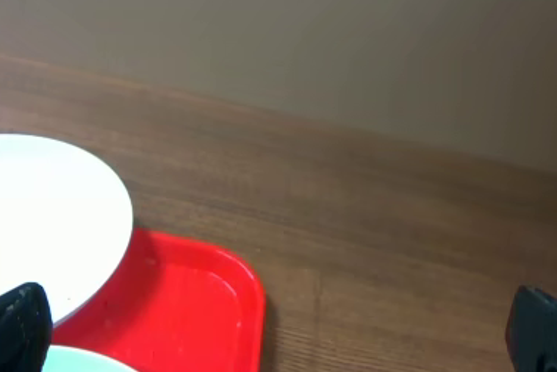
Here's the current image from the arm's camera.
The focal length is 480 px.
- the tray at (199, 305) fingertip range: 0.247m.
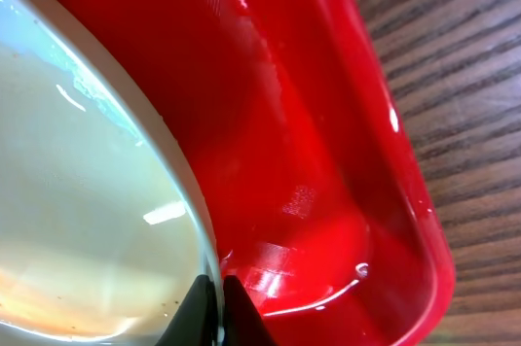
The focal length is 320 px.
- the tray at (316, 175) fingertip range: 0.046m.
